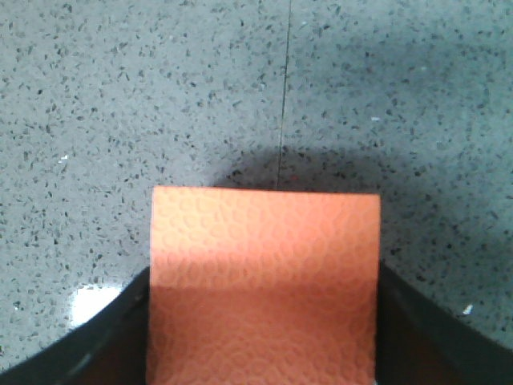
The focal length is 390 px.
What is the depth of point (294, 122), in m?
0.168
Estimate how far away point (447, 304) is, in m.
0.159
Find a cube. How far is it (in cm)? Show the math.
Pixel: (264, 265)
Edge pixels: (150, 285), (376, 292)
Size in pixels = sqrt((376 - 150)^2 + (292 - 285)^2) = 226 px
Real size: about 5.7 cm
Distance from the camera = focal length * real size / size in pixels = 390 * 5.7 / 226 = 9.8 cm
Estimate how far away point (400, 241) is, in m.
0.162
